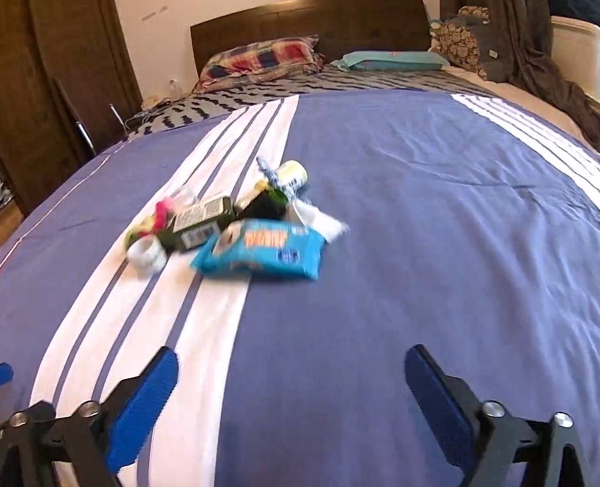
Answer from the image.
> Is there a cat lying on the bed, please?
No, there isn't.
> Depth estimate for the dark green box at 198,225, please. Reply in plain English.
In this image, the depth of the dark green box at 198,225 is roughly 25.1 centimetres.
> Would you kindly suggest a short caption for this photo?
Small items piled on a striped bedspread
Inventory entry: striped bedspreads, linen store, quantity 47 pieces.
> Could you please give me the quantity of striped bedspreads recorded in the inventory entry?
47 pieces
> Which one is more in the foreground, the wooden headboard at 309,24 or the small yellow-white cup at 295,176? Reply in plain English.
Between the wooden headboard at 309,24 and the small yellow-white cup at 295,176, the one closer to the camera is the small yellow-white cup.
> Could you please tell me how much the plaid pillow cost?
The photo can't show its price.
